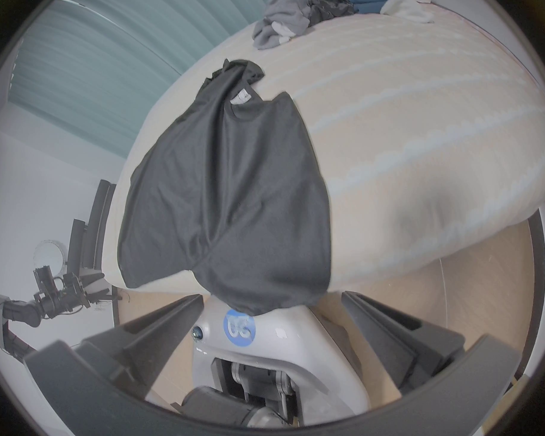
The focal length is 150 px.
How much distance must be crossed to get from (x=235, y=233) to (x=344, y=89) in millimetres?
216

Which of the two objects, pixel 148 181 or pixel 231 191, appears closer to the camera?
pixel 231 191

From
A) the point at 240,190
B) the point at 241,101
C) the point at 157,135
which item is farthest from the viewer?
the point at 157,135

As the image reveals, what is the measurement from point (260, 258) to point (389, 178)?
0.135 metres

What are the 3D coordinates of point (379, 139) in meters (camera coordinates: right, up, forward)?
(0.100, 0.073, 0.116)

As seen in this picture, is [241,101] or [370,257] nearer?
[370,257]

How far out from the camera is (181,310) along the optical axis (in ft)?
0.214

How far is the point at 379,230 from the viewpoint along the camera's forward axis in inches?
4.24

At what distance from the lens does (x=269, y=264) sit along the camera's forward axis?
5.44 inches

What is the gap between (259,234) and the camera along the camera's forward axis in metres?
0.149

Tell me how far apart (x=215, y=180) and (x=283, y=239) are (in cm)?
12.4

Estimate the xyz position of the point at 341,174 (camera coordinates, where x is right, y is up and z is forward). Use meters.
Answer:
(0.061, 0.038, 0.128)

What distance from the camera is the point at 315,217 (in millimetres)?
130

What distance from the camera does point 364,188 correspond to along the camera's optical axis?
4.57 inches

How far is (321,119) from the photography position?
151 mm

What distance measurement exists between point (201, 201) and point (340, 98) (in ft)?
0.715

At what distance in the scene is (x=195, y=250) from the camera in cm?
18.5

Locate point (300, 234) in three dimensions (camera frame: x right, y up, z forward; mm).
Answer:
(24, -14, 131)

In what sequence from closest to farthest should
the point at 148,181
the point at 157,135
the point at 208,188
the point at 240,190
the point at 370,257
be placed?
1. the point at 370,257
2. the point at 240,190
3. the point at 208,188
4. the point at 148,181
5. the point at 157,135

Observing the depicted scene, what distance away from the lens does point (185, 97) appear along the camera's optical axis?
432mm

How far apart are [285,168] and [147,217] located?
1.072 ft

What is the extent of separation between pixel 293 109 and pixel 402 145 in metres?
0.128

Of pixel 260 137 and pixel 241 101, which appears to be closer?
pixel 260 137
